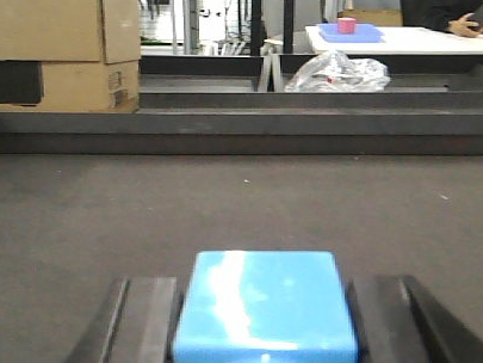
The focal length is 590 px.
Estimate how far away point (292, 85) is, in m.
1.728
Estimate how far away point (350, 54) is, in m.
2.050
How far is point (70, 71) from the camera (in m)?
1.010
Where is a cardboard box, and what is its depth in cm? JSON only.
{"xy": [39, 20], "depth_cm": 98.3}
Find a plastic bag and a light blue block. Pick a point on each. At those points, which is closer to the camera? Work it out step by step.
Plastic bag: at (328, 72), depth ≈ 176.1 cm
Light blue block: at (265, 340), depth ≈ 8.8 cm
Depths: 8.8 < 176.1
Closer: light blue block
